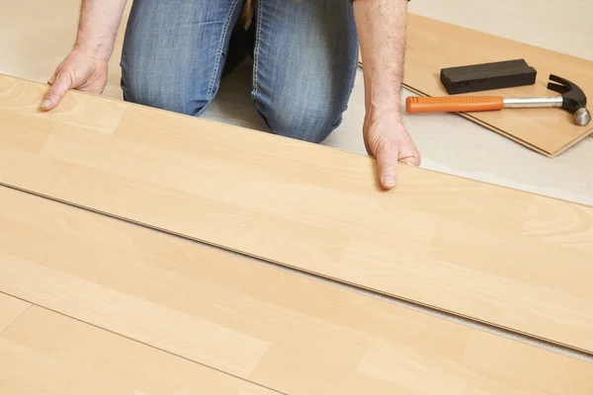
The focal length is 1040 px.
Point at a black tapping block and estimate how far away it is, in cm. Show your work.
Position in the image: (487, 76)
Opposite edges: (441, 81), (536, 71)
Span in the image = √((536 − 441)² + (81 − 71)²) = 96 px
Real span ≈ 17.1 cm
Depth = focal length × real span ÷ span in the image = 1040 × 17.1 ÷ 96 = 185.2 cm
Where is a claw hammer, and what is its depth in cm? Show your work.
Position in the image: (499, 102)
Opposite edges: (406, 104), (586, 100)
Span in the image = √((586 − 406)² + (104 − 100)²) = 180 px
Real span ≈ 31.3 cm
Depth = focal length × real span ÷ span in the image = 1040 × 31.3 ÷ 180 = 180.8 cm
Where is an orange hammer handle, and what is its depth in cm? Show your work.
Position in the image: (454, 104)
Opposite edges: (406, 105), (503, 103)
Span in the image = √((503 − 406)² + (105 − 103)²) = 97 px
Real span ≈ 16.8 cm
Depth = focal length × real span ÷ span in the image = 1040 × 16.8 ÷ 97 = 180.1 cm
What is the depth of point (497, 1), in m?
2.194
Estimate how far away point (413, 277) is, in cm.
137.5
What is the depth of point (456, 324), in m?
1.339
